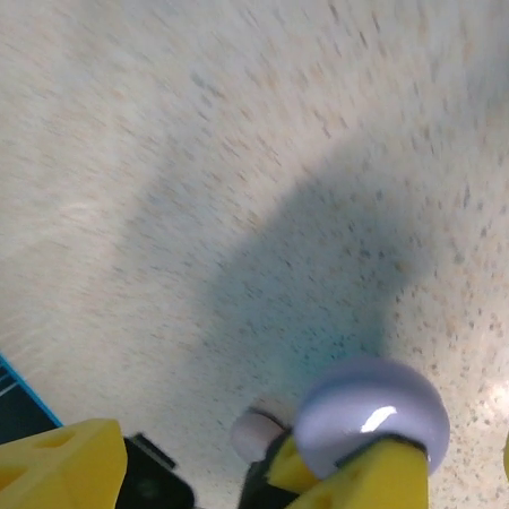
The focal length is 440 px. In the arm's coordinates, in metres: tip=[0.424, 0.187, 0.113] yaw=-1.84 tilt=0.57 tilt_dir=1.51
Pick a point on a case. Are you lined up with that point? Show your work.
Case: at (372, 408)
Where the gripper would land: (459, 241)
Gap right in the image ≈ 0.001 m
Gap up in the image ≈ -0.022 m
Image right, in the arm's axes = (cos(yaw), sin(yaw)) = (cos(-1.84), sin(-1.84)) = (-0.266, -0.964)
Image up, in the arm's axes = (-sin(yaw), cos(yaw)) = (0.964, -0.266)
Move = gap right × image right + gap up × image up = 0.001 × (-0.266, -0.964) + (-0.022) × (0.964, -0.266) = (-0.021, 0.005) m
New position = tip + move = (0.424, 0.187) + (-0.021, 0.005) = (0.403, 0.192) m
Length of the move = √((-0.021)² + 0.005²) = 0.022 m
Lined up (within 0.02 m)? 0.022 ≥ 0.02, so no
